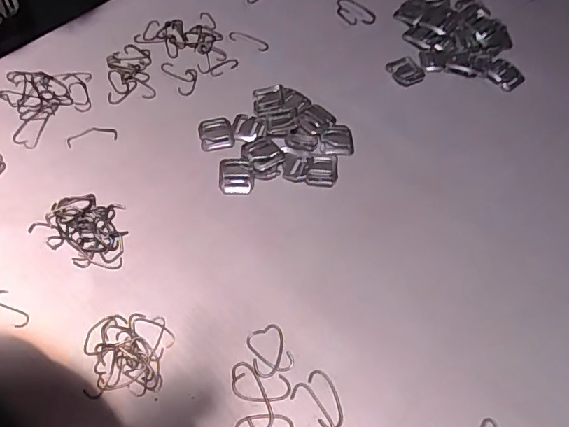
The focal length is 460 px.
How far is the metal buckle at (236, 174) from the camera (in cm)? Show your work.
Opposite edges: (236, 158), (236, 194)
Actual size ≈ 3.2 cm
Apparent size = 194 − 158 = 36 px
Distance = focal length × actual size / apparent size = 460 × 3.2 / 36 = 40.9 cm
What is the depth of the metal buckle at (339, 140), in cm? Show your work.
Opposite edges: (319, 139), (353, 139)
Actual size ≈ 3.1 cm
Apparent size = 353 − 319 = 34 px
Distance = focal length × actual size / apparent size = 460 × 3.1 / 34 = 41.9 cm
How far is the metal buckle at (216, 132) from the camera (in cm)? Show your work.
Opposite edges: (199, 137), (233, 130)
Actual size ≈ 3.2 cm
Apparent size = √((233 − 199)² + (137 − 130)²) = 35 px
Distance = focal length × actual size / apparent size = 460 × 3.2 / 35 = 42.1 cm
